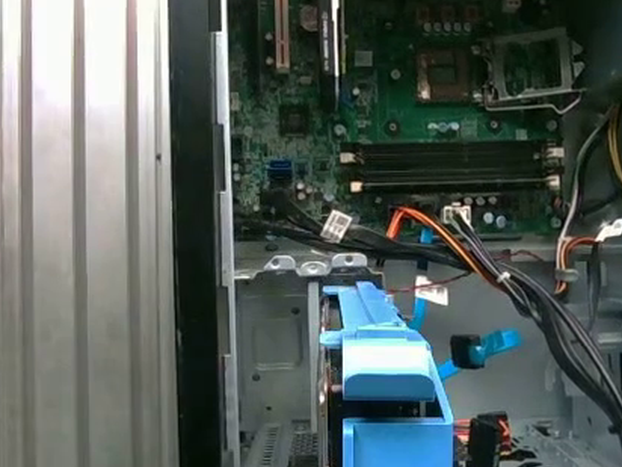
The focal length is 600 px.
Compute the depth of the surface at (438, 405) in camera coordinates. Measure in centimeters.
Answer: 11.3 centimeters
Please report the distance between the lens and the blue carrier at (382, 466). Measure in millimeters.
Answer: 109 millimeters
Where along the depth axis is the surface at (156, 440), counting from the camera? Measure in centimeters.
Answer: 44.9 centimeters
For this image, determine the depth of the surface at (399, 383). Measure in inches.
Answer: 4.3 inches
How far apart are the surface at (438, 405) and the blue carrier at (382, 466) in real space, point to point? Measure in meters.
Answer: 0.015 meters
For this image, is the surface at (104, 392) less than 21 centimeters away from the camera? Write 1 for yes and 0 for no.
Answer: 0
